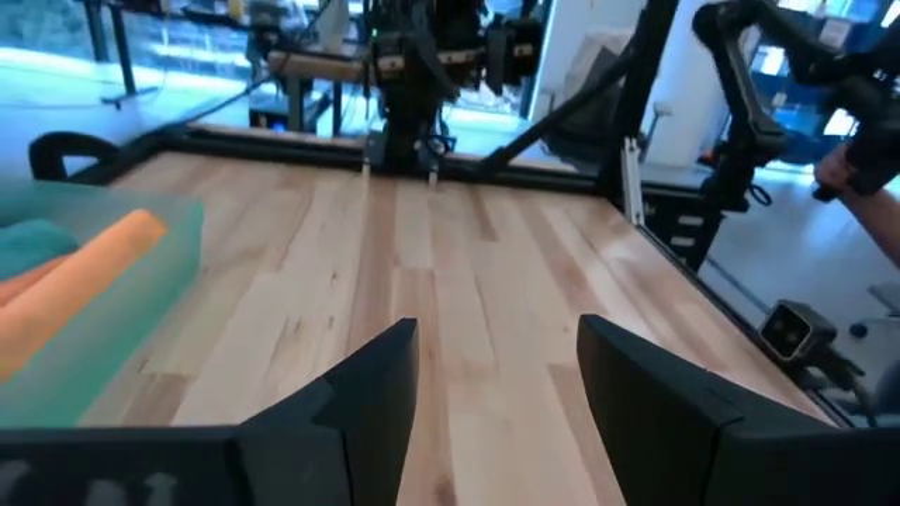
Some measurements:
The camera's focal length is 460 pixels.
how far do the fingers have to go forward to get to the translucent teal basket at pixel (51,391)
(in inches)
approx. 4.1 in
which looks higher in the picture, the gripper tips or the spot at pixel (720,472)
the gripper tips
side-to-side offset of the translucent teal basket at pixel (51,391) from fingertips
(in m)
0.225 m left
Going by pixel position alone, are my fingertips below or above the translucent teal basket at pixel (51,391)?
above
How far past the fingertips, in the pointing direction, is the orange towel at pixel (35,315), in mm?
approx. 158 mm
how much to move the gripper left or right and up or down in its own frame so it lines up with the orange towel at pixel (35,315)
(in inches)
10.8 in left; 3.0 in down
